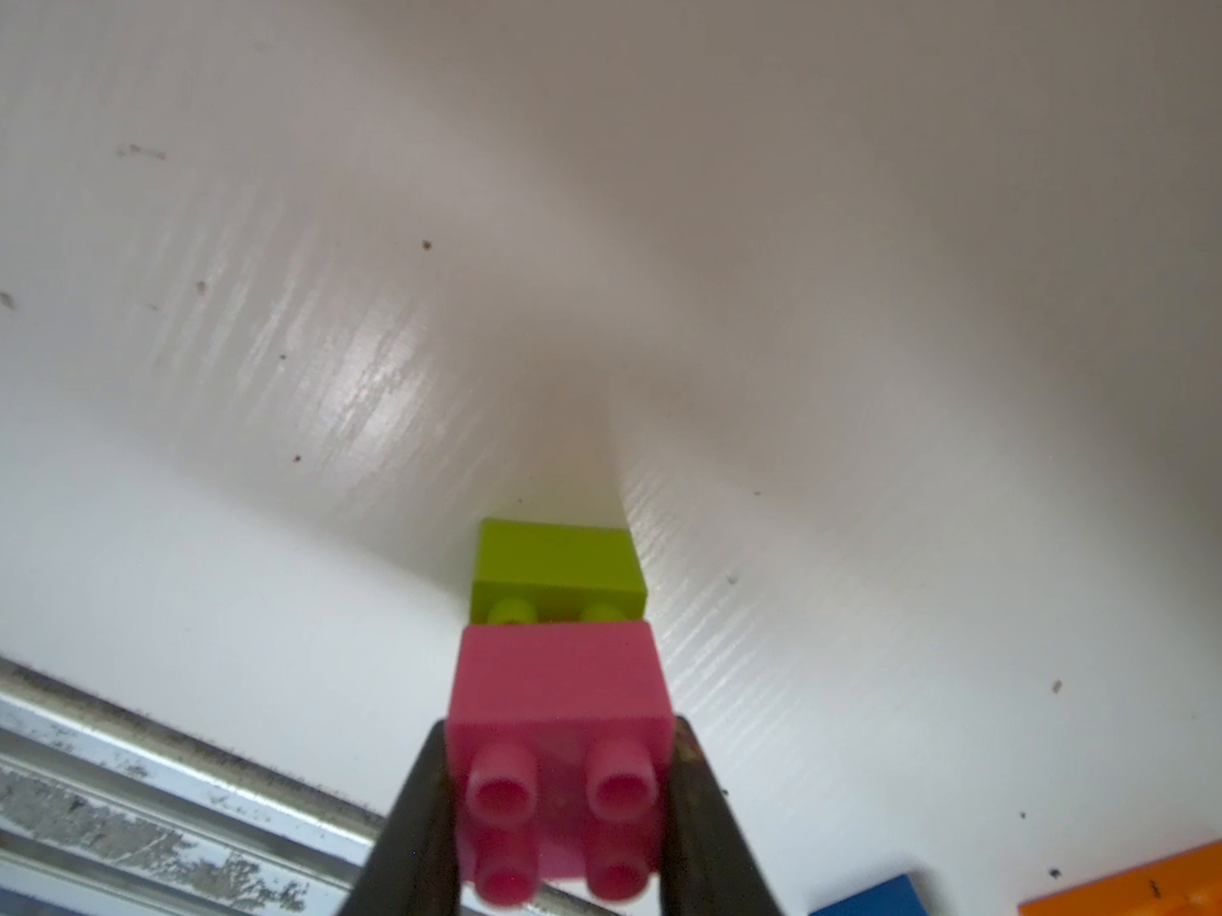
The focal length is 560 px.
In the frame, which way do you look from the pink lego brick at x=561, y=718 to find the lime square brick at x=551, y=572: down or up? up
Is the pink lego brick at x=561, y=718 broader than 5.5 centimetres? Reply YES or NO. NO
